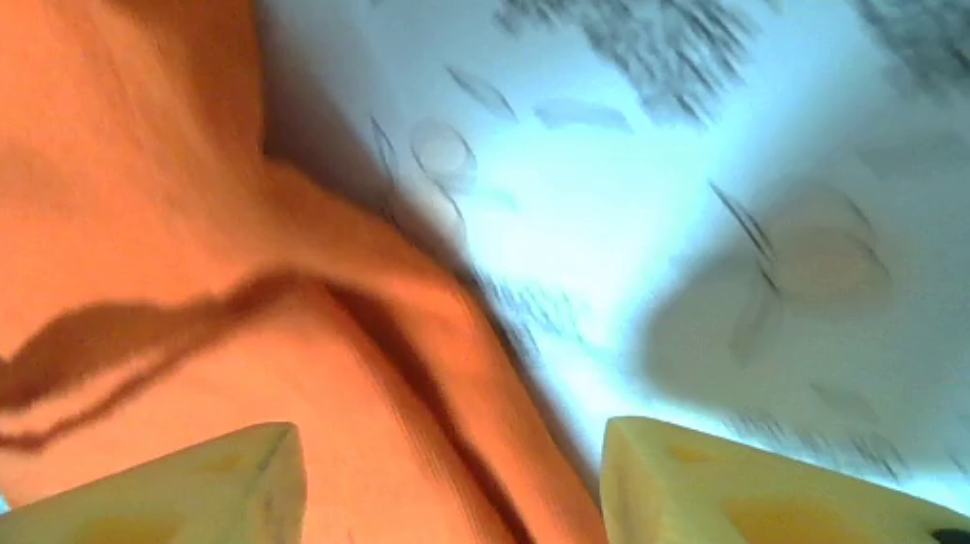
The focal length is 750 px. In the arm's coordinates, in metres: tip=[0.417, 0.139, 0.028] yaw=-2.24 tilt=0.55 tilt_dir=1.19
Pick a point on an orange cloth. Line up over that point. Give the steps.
Orange cloth: at (50, 174)
Where the gripper would land: (507, 371)
Error right in the picture ≈ -0.090 m
Error up in the picture ≈ 0.006 m
Picture right, in the arm's axes = (cos(yaw), sin(yaw)) = (cos(-2.24), sin(-2.24)) = (-0.620, -0.784)
Picture up, in the arm's axes = (-sin(yaw), cos(yaw)) = (0.784, -0.620)
Move = error right × picture right + error up × picture up = -0.090 × (-0.620, -0.784) + 0.006 × (0.784, -0.620) = (0.061, 0.067) m
New position = tip + move = (0.417, 0.139) + (0.061, 0.067) = (0.478, 0.206) m
Length of the move = √(0.061² + 0.067²) = 0.091 m
Lined up already (within 0.02 m)? 0.091 ≥ 0.02, so no
